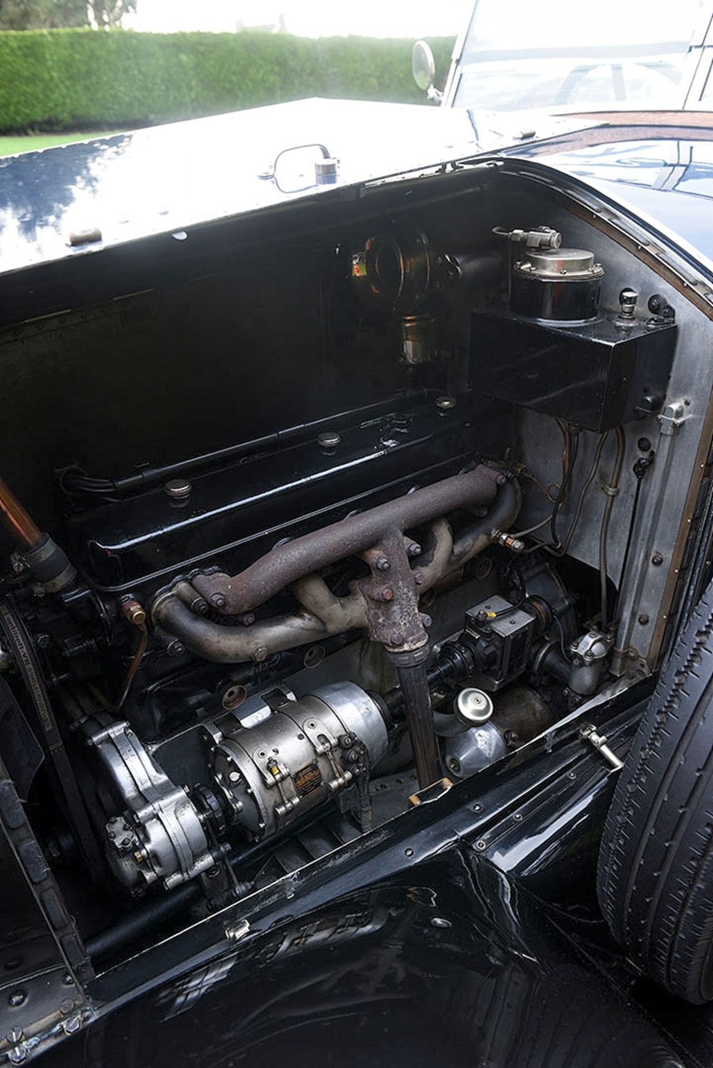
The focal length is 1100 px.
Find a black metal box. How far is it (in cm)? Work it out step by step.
Location: (572, 367)
Edges: (472, 355), (666, 376)
Apparent span = sqrt((666 - 472)^2 + (376 - 355)^2) = 195 px
Actual span: about 25.6 cm
Distance from the camera = focal length * actual span / apparent span = 1100 * 25.6 / 195 = 144.4 cm
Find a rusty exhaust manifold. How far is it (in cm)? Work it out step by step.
Location: (363, 599)
Edges: (184, 644), (516, 513)
Apparent span = sqrt((516 - 184)^2 + (644 - 513)^2) = 357 px
Actual span: about 47.5 cm
Distance from the camera = focal length * actual span / apparent span = 1100 * 47.5 / 357 = 146.4 cm
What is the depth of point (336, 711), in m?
1.48
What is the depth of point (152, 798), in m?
1.34
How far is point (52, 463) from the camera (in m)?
1.46
